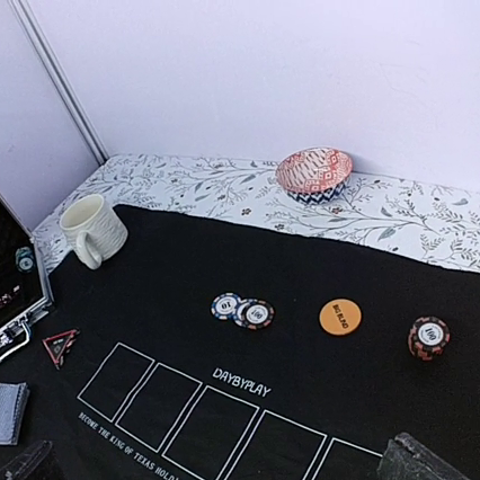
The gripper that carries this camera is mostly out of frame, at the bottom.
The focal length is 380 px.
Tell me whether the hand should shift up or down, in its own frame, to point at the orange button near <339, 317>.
down
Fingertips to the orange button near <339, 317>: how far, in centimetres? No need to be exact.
36
